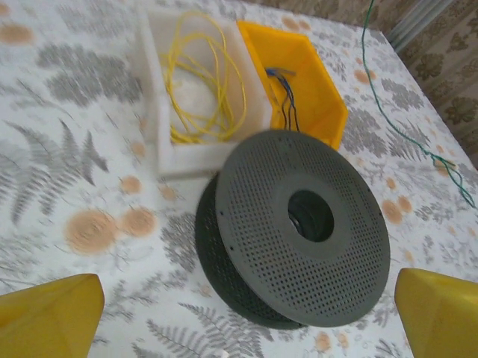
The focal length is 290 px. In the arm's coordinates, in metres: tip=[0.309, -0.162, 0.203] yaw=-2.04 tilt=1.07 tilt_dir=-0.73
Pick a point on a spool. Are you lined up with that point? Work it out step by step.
Spool: pixel (293, 245)
Going straight down, the gripper lands at: (149, 331)
Offset right in the picture: about 0.103 m
Offset up in the picture: about 0.066 m
Picture right, in the arm's axes = (cos(yaw), sin(yaw)) = (cos(-2.04), sin(-2.04)) = (-0.452, -0.892)
Picture up, in the arm's axes = (-sin(yaw), cos(yaw)) = (0.892, -0.452)
Move = offset right * picture right + offset up * picture up = 0.103 * (-0.452, -0.892) + 0.066 * (0.892, -0.452) = (0.012, -0.122) m
Target = tip + move = (0.309, -0.162) + (0.012, -0.122) = (0.321, -0.284) m
Length of the move = sqrt(0.012^2 + (-0.122)^2) = 0.123 m
Lined up (within 0.02 m)? 0.123 >= 0.02, so no
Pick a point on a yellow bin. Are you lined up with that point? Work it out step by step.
Yellow bin: pixel (272, 48)
Going straight down, the gripper lands at: (149, 331)
Offset right in the picture: about 0.104 m
Offset up in the picture: about 0.356 m
Picture right, in the arm's axes = (cos(yaw), sin(yaw)) = (cos(-2.04), sin(-2.04)) = (-0.452, -0.892)
Picture up, in the arm's axes = (-sin(yaw), cos(yaw)) = (0.892, -0.452)
Move = offset right * picture right + offset up * picture up = 0.104 * (-0.452, -0.892) + 0.356 * (0.892, -0.452) = (0.271, -0.254) m
Target = tip + move = (0.309, -0.162) + (0.271, -0.254) = (0.580, -0.416) m
Length of the move = sqrt(0.271^2 + (-0.254)^2) = 0.371 m
Lined up (within 0.02 m)? 0.371 >= 0.02, so no
